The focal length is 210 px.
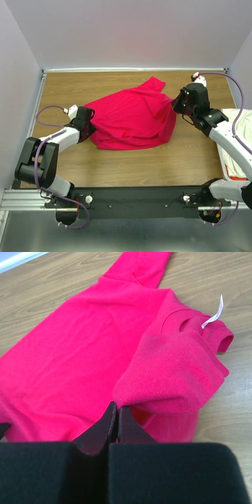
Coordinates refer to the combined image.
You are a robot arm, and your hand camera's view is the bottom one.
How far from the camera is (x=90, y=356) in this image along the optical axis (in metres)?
0.419

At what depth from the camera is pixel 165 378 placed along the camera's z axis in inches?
6.25

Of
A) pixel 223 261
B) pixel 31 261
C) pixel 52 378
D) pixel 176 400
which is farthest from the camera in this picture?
pixel 31 261

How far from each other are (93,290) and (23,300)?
21.2cm

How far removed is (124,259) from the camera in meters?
0.416

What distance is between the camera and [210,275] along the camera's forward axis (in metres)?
0.350

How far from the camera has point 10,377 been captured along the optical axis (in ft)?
1.635

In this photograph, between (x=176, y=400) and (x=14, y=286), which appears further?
(x=14, y=286)

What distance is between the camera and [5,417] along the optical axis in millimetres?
485

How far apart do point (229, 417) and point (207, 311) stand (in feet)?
0.577

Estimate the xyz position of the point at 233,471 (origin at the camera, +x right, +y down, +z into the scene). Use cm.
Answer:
(1.6, 1.4, 3.1)

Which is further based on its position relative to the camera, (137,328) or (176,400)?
(137,328)

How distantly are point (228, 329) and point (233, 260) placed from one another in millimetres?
141

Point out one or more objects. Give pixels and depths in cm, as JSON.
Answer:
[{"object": "small white label", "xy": [220, 309], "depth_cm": 30.2}]

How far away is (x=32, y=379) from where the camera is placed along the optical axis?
47.1 centimetres

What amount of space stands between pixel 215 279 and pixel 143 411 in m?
0.300

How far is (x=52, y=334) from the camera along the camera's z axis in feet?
1.529

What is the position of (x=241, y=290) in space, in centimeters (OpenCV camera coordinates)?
(18.6, -14.2, 32.8)
